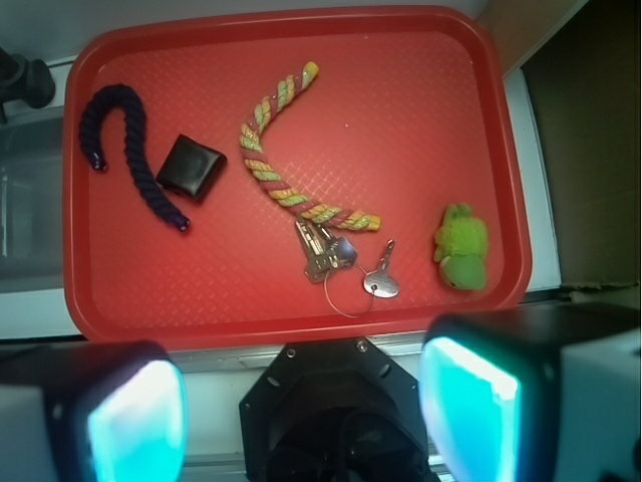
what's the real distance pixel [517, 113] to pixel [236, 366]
Approximately 38.7cm
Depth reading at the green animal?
Approximately 29.8cm
